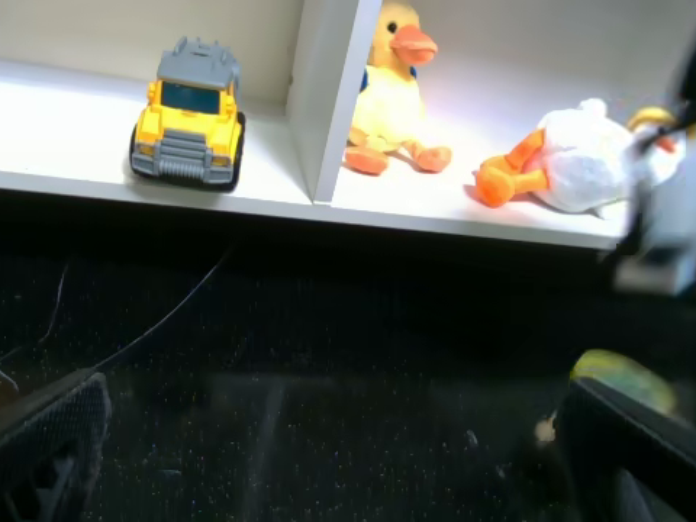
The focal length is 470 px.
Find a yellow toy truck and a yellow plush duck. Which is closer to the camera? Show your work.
Yellow toy truck: pixel (187, 137), depth ≈ 25.2 cm
Yellow plush duck: pixel (387, 125), depth ≈ 35.8 cm
Compare the depths: 25.2 < 35.8
Answer: yellow toy truck
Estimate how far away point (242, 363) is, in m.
0.299
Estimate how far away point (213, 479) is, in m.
0.234
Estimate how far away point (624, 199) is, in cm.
37.2
